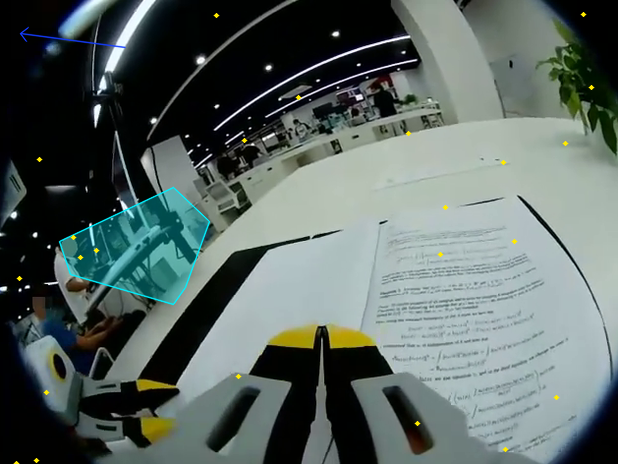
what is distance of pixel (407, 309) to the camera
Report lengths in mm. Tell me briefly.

The distance from the camera to pixel (407, 309) is 126 mm.

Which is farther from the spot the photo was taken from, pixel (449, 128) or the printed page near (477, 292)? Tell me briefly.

Depth comparison of pixel (449, 128) and the printed page near (477, 292): the farther is pixel (449, 128).

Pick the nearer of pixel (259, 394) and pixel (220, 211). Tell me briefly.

The nearer to the camera, of pixel (259, 394) and pixel (220, 211), is pixel (259, 394).

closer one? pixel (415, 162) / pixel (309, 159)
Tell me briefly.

Of pixel (415, 162) and pixel (309, 159), the shallower in depth is pixel (415, 162).

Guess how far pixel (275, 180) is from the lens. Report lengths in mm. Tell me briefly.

The camera is separated from pixel (275, 180) by 2555 mm.

